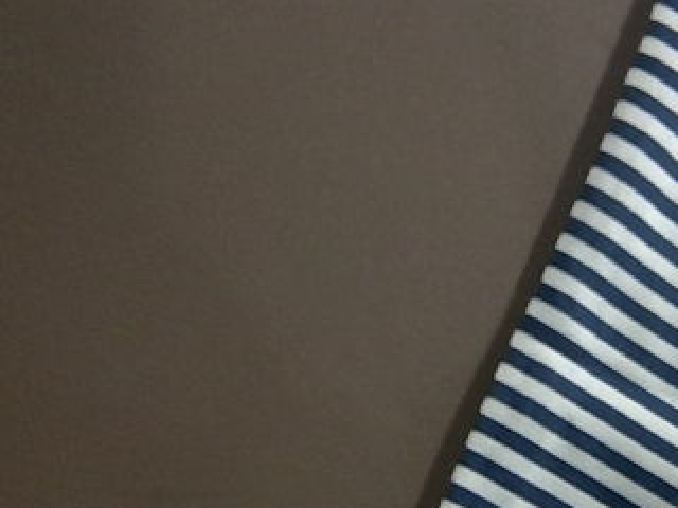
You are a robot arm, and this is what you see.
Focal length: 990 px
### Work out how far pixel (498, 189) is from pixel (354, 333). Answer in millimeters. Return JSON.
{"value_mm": 37}

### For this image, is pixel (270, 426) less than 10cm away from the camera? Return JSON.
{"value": false}

